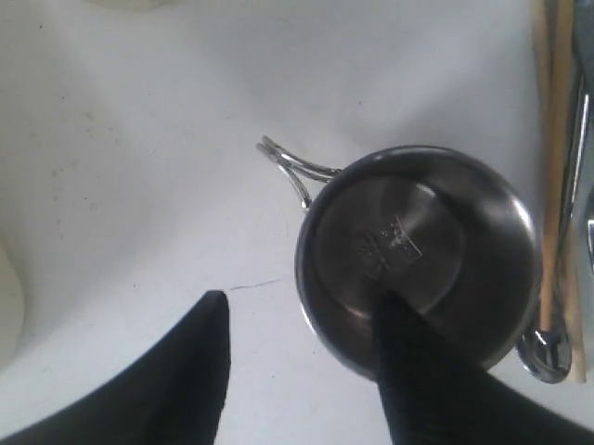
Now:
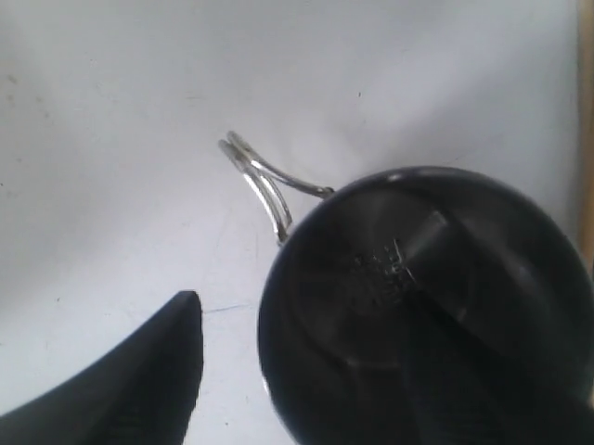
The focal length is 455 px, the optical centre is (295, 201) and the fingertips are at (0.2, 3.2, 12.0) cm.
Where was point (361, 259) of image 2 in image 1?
[371, 235]
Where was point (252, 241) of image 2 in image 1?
[283, 227]
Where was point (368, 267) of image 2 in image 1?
[378, 241]
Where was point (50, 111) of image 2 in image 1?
[119, 137]
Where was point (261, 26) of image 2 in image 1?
[280, 51]
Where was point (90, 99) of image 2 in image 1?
[150, 125]
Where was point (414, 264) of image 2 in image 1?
[414, 234]
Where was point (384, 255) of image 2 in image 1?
[390, 230]
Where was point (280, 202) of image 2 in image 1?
[304, 186]
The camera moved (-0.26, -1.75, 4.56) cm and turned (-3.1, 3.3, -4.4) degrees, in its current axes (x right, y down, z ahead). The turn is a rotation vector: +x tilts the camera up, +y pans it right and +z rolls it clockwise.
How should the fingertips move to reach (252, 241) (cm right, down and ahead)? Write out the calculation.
Same point in image 1: (283, 227)
Lens distortion: small
With the camera's turn undone = (283, 227) rotated by (3.1, -3.3, 4.4) degrees = (256, 200)
Shift in y = 200 - 241 = -41 px
Pixels from centre = 200 - 201 = -1 px
Depth = (focal length * move down - pixels from centre * move ahead) / shift = (455 * (-1.75) - (-1) * 4.56) / (-41) = (-796.25 - (-4.56)) / (-41) = -791.69 / (-41) = 19.3 cm
Right of the camera = (x - centre x) * depth / focal length = (252 - 295) * 19.3 / 455 = -1.8 cm
Down from the camera = (y - centre y) * depth / focal length = (241 - 201) * 19.3 / 455 = 1.7 cm
From the fingertips = (right, down, depth) - fingertips = (-1.8, 1.7, 19.3) - (0.2, 3.2, 12.0) = (-2.0, -1.5, 7.3) cm
Between the fingers? no
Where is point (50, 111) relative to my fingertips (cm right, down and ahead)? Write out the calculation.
Same point in image 1: (119, 137)
Lens distortion: small
With the camera's turn undone = (119, 137) rotated by (3.1, -3.3, 4.4) degrees = (93, 95)
Shift in x = 93 - 50 = 43 px
Pixels from centre = 93 - 295 = -202 px
Depth = (focal length * move right - pixels from centre * move ahead) / shift = (455 * (-0.26) - (-202) * 4.56) / 43 = (-118.3 - (-921.12)) / 43 = 802.82 / 43 = 18.7 cm
Right of the camera: about -9.9 cm
Down from the camera: about -3.7 cm
From the fingertips = (right, down, depth) - fingertips = (-9.9, -3.7, 18.7) - (0.2, 3.2, 12.0) = (-10.1, -6.9, 6.7) cm
Between the fingers? no
